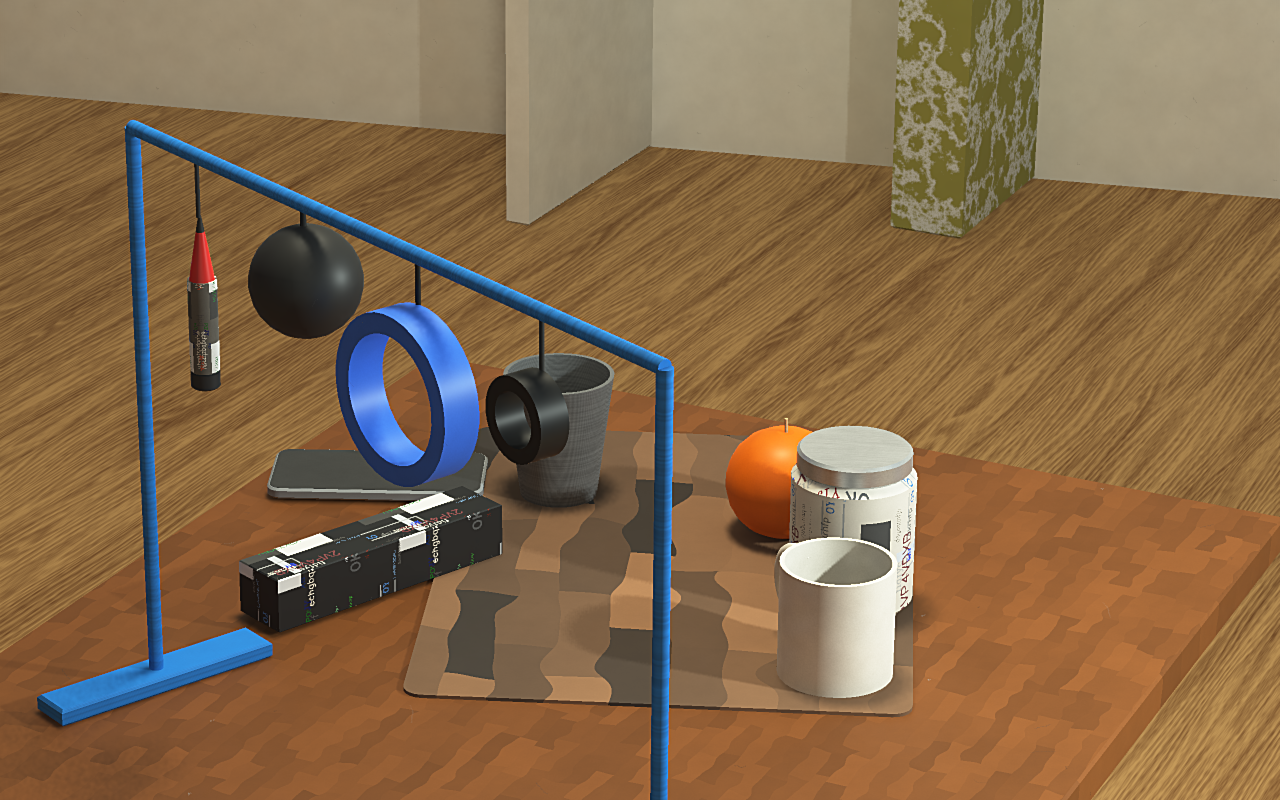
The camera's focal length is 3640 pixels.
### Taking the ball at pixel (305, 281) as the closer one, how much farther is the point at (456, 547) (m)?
0.44

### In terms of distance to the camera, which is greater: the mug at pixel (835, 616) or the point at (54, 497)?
point at (54, 497)

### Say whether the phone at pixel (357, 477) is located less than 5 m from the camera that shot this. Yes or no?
yes

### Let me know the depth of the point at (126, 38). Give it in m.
5.77

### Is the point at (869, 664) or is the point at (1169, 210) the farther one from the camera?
point at (1169, 210)

